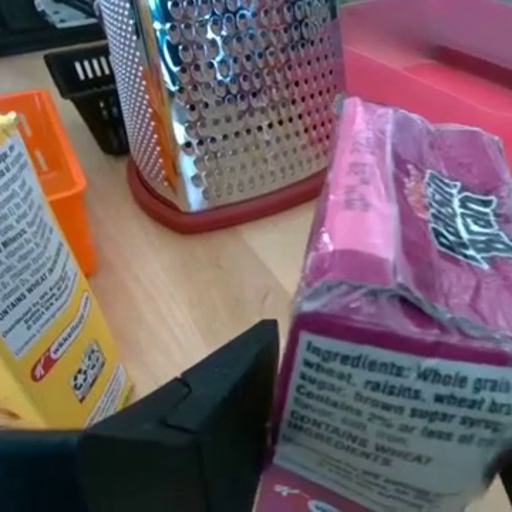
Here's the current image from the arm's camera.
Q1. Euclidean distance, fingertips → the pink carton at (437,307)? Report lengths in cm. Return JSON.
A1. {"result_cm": 4.6}

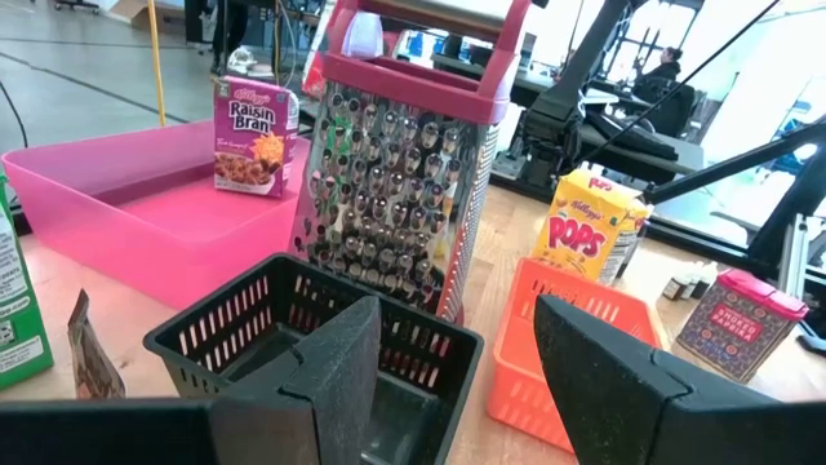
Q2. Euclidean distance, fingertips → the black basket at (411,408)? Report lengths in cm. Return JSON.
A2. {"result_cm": 18.8}

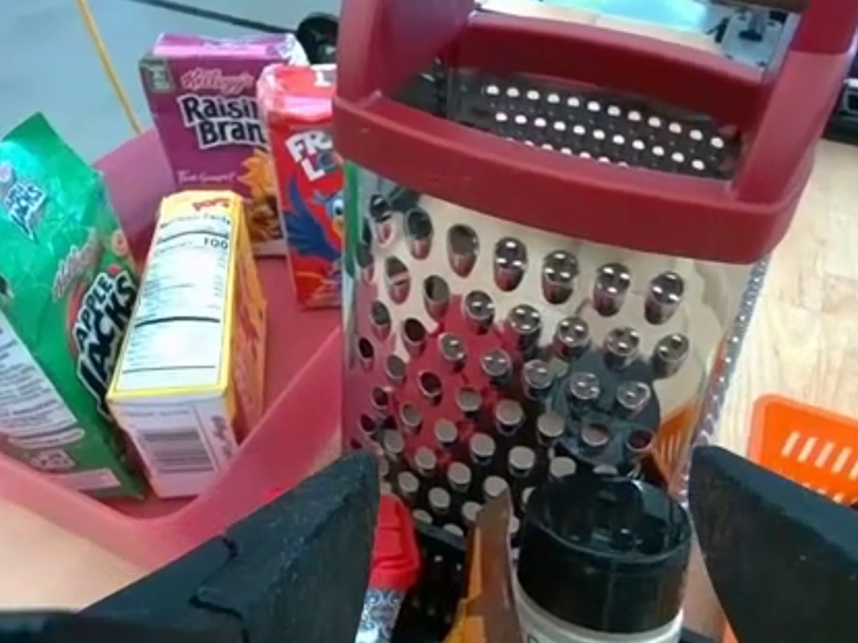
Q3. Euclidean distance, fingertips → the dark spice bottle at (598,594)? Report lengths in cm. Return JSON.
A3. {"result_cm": 6.7}

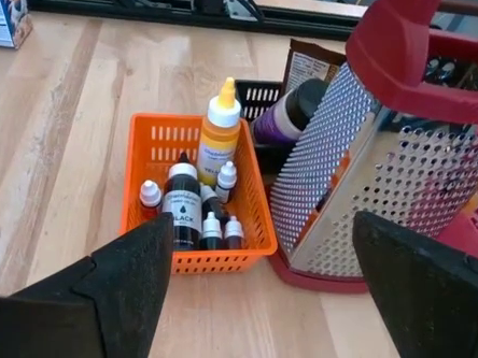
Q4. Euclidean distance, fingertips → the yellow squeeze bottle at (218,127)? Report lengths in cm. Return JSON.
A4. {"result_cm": 19.6}

